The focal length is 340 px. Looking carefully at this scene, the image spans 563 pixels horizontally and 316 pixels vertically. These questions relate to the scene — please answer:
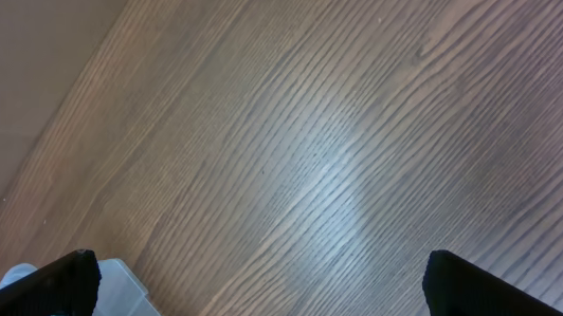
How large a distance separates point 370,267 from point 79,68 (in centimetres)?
48.2

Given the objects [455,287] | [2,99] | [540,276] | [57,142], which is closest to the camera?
[455,287]

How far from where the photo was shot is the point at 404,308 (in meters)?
0.358

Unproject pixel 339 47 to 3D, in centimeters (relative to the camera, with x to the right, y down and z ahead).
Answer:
(6.4, -12.5, 38.5)

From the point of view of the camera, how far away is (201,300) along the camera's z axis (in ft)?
1.387

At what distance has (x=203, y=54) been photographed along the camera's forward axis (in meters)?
0.434

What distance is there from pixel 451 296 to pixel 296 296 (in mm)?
327

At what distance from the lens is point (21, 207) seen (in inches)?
20.42

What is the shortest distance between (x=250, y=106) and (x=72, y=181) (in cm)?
30.1

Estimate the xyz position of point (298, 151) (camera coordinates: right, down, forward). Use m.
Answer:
(0.019, -0.008, 0.395)

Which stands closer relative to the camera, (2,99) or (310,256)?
(310,256)

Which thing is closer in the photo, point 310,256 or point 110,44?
point 310,256

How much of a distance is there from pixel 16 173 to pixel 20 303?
0.595 m

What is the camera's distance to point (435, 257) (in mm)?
95

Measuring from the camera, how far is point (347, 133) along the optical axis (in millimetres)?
380

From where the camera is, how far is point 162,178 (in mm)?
445

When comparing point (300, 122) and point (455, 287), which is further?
point (300, 122)

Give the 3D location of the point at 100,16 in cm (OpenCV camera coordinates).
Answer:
(-25.7, -20.1, 45.8)

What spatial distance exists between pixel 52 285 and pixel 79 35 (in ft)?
1.604

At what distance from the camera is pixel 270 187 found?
1.321ft

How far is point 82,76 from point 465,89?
506mm

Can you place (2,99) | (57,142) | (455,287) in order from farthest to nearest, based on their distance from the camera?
(57,142)
(2,99)
(455,287)

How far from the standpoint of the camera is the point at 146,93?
0.457 m
